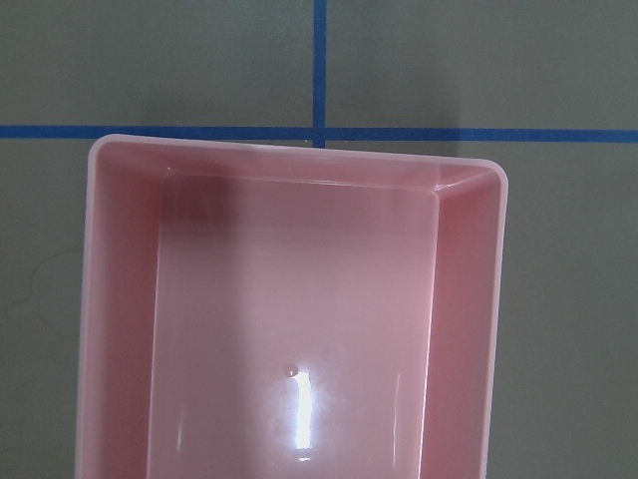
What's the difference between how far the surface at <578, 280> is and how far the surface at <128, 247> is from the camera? approximately 0.065 m
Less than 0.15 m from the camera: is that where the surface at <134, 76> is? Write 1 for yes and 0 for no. 0
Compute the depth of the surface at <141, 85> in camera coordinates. approximately 0.367 m
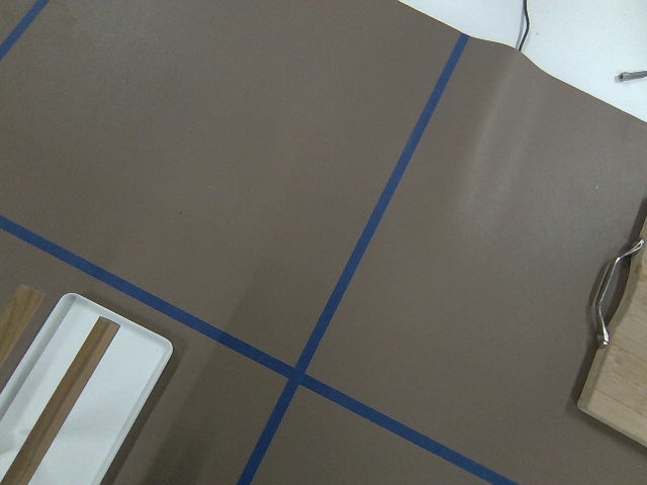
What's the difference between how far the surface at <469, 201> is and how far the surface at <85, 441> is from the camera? approximately 0.078 m
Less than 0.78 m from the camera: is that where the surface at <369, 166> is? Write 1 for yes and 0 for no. 1
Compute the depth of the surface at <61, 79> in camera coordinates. approximately 0.459 m
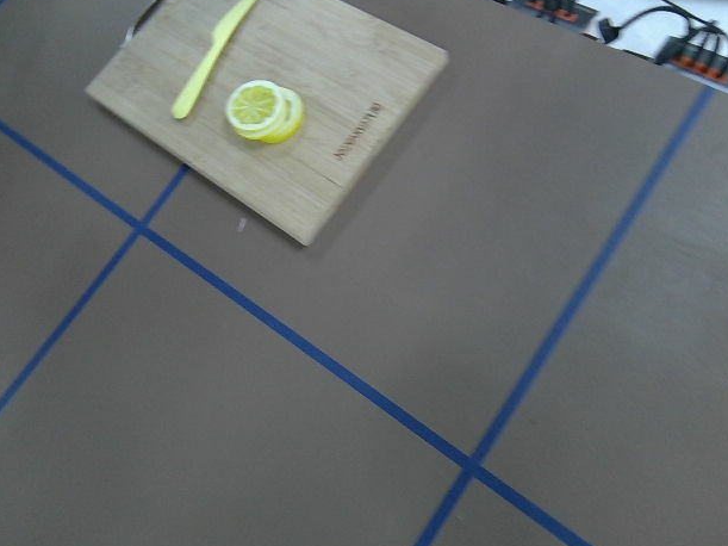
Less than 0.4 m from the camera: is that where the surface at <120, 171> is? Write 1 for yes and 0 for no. 0
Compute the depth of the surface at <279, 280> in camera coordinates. approximately 0.518 m
